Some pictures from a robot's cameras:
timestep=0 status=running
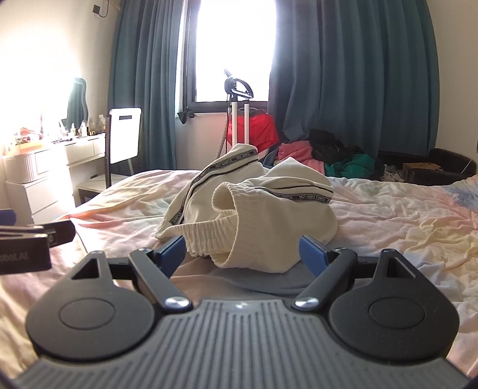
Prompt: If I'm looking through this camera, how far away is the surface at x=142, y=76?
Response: 5.6 ft

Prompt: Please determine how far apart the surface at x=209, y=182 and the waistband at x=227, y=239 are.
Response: 0.5 ft

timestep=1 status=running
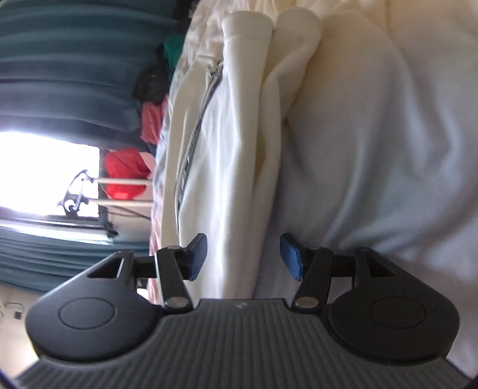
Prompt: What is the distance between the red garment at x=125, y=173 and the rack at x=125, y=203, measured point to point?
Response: 0.7 ft

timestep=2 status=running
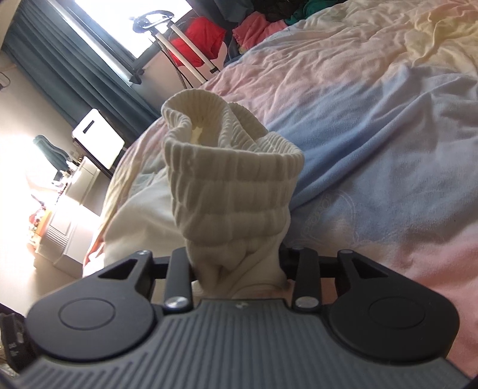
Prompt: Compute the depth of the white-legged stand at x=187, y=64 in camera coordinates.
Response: 3.3 ft

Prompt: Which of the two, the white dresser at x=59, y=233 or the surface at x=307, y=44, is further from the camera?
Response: the white dresser at x=59, y=233

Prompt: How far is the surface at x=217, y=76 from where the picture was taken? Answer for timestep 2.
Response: 1.9 ft

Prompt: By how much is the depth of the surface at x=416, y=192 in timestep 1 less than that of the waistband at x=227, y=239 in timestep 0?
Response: 0.8 ft

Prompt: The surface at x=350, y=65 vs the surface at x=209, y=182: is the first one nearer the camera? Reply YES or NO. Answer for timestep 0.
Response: NO

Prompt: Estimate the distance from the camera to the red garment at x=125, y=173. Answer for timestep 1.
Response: 3.8 ft

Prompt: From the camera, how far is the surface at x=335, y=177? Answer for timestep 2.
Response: 0.6 ft

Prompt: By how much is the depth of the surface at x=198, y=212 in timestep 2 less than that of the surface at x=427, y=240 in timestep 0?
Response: 1.0 ft

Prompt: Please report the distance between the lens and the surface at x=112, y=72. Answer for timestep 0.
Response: 5.6 ft

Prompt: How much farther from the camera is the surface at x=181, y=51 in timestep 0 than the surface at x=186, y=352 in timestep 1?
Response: 5.4 ft

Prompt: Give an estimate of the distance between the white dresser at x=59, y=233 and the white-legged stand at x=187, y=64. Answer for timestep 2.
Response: 3.9 ft

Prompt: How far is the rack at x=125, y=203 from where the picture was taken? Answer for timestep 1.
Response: 3.4 ft

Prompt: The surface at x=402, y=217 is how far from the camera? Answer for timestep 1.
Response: 0.3 ft

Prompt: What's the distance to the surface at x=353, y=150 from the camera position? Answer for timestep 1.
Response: 0.4 ft

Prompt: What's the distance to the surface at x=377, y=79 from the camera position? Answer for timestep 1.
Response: 0.3 ft

